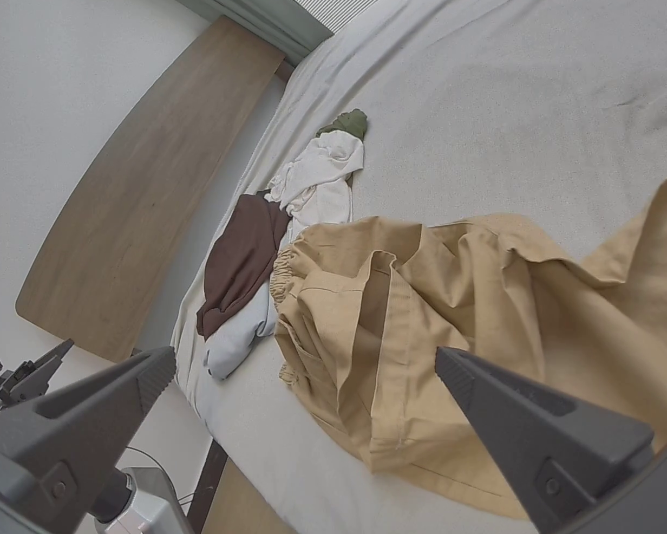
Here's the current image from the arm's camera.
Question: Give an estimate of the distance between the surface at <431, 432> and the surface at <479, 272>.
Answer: about 11.1cm

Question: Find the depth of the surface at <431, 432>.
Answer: about 16.9cm

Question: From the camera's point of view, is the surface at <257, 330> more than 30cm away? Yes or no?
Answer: yes

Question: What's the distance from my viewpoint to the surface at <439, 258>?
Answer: about 23.2cm

